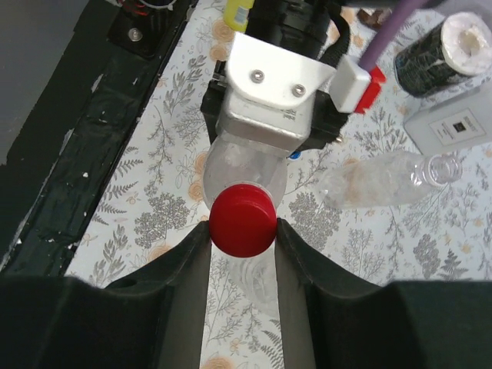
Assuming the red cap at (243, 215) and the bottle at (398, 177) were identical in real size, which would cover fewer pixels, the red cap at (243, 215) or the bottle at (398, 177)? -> the bottle
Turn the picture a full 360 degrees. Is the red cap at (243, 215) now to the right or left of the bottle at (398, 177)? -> left
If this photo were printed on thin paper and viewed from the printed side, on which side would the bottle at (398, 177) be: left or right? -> right
